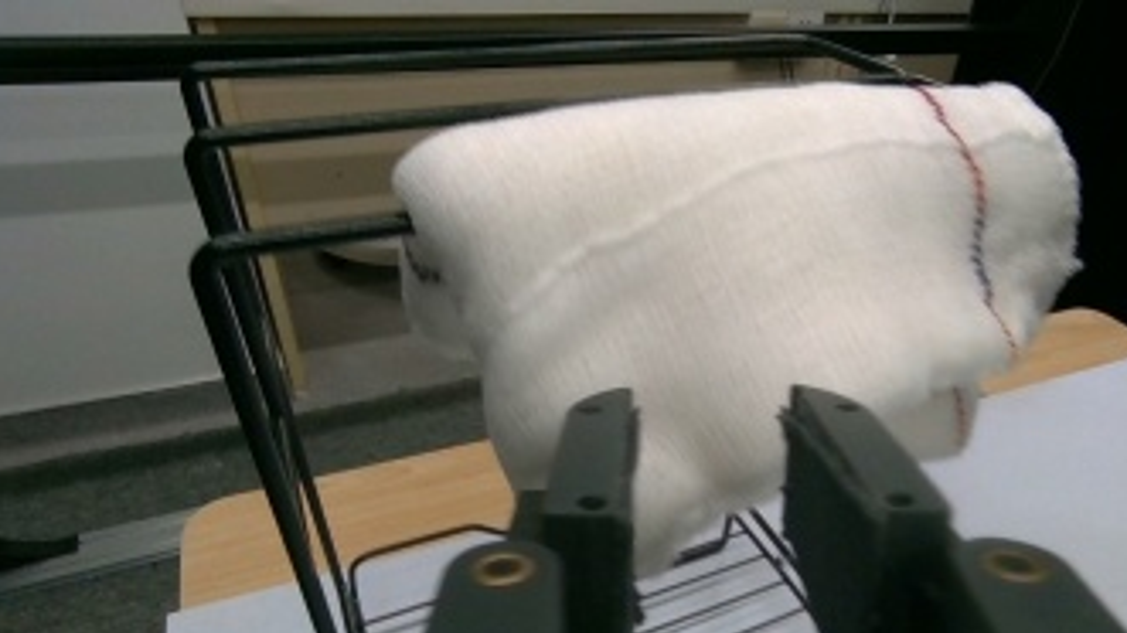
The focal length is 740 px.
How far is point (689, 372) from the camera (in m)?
0.130
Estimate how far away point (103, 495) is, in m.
1.206
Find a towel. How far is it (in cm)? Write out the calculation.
Pixel: (696, 246)
Edges: (724, 93), (769, 495)
Apparent size = √((769 - 724)² + (495 - 93)²) = 405 px
Real size ≈ 7.7 cm
Distance = focal length × real size / apparent size = 740 × 7.7 / 405 = 14.1 cm
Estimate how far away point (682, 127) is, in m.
0.135
